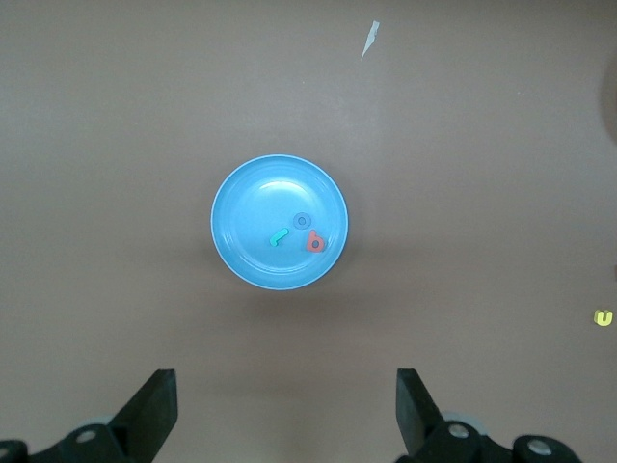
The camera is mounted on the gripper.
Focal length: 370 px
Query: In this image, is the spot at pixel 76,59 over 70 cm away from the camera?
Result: No
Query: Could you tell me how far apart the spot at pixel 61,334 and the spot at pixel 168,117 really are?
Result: Best guess: 38.3 cm.
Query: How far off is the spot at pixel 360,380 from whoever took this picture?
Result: About 60.6 cm.
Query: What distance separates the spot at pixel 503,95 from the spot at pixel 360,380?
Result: Roughly 48.7 cm in a straight line.
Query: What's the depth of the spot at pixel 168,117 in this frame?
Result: Somewhere near 53.7 cm.
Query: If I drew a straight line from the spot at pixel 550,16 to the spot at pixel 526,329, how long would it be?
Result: approx 46.4 cm
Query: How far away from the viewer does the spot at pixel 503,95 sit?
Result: Somewhere near 53.7 cm.
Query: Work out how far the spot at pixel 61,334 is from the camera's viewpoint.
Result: Close to 58.9 cm.
